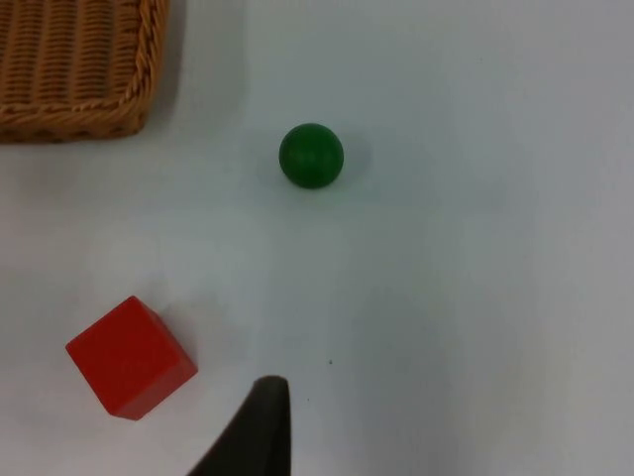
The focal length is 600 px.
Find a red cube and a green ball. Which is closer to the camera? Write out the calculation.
Red cube: pixel (132, 356), depth ~ 34.1 cm
Green ball: pixel (311, 155), depth ~ 39.6 cm
Compare the depths: 34.1 < 39.6
Closer: red cube
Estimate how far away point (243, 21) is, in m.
0.479
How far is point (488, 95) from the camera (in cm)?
45.1
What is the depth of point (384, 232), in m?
0.416
